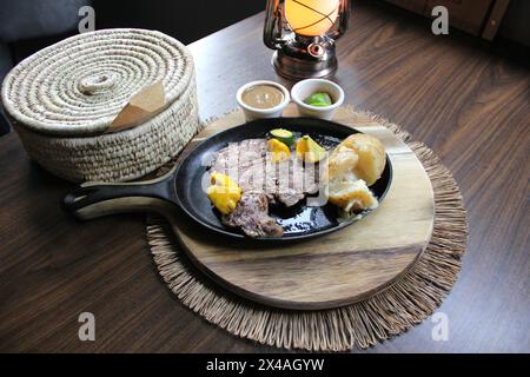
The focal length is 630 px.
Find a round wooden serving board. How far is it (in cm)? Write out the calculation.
Location: (330, 252)
Edges: (200, 269), (434, 207)
Span in pixels = √((434 - 200)² + (269 - 207)²) = 242 px
True span ≈ 26.3 cm
Depth = focal length × true span / span in pixels = 630 × 26.3 / 242 = 68.5 cm
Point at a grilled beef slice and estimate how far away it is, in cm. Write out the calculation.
Location: (262, 184)
Edges: (231, 143), (282, 232)
Span in pixels = √((282 - 231)² + (232 - 143)²) = 103 px
True span ≈ 12.0 cm
Depth = focal length × true span / span in pixels = 630 × 12.0 / 103 = 73.4 cm
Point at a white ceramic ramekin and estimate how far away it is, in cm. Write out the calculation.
Location: (313, 88)
Edges: (291, 93), (343, 101)
Span in pixels = √((343 - 291)² + (101 - 93)²) = 53 px
True span ≈ 6.9 cm
Depth = focal length × true span / span in pixels = 630 × 6.9 / 53 = 82.0 cm
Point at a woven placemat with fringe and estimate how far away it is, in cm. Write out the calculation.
Location: (338, 319)
Edges: (190, 308), (463, 251)
Span in pixels = √((463 - 190)² + (308 - 251)²) = 279 px
True span ≈ 29.4 cm
Depth = focal length × true span / span in pixels = 630 × 29.4 / 279 = 66.4 cm
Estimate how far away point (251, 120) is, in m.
0.81
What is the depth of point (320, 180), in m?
0.73
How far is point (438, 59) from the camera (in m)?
0.97
